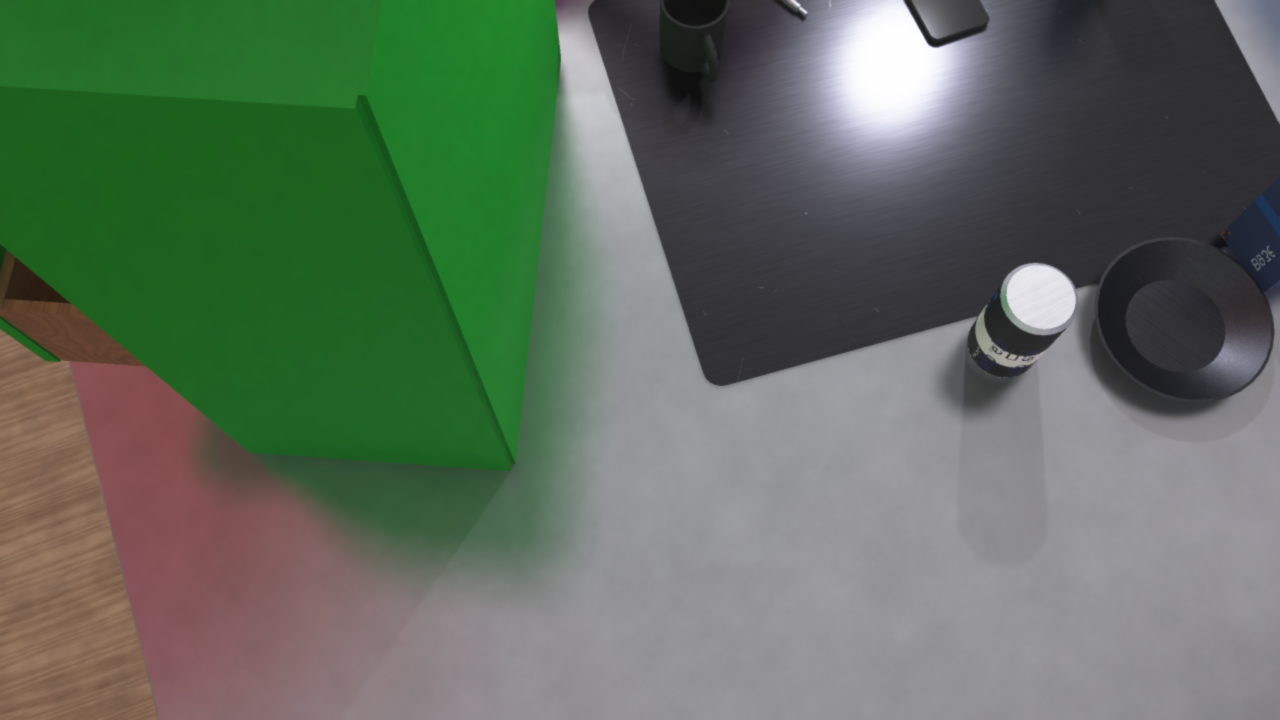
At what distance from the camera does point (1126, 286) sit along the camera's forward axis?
115.3 centimetres

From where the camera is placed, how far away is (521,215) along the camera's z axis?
3.383ft

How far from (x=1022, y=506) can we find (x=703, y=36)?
53.5cm

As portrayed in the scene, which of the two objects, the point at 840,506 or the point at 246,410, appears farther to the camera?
the point at 840,506

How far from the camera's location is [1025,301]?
1027mm

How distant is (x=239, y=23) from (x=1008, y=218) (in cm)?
84.6

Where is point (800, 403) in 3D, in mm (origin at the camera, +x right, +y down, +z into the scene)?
(149, 40, 1126)

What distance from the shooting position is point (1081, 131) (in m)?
1.22

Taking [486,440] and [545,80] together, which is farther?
[545,80]

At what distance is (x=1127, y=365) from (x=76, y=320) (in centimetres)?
88.8

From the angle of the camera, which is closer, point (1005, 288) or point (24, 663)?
point (1005, 288)

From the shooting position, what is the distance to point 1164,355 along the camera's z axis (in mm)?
1136

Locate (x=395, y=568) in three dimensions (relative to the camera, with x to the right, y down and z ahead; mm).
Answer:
(-217, 185, 1077)

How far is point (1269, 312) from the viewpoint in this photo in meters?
1.13

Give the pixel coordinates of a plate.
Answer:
(1184, 319)

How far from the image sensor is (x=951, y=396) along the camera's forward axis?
3.700ft

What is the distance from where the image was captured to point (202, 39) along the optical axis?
1.726ft

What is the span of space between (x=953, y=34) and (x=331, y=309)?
0.78 meters
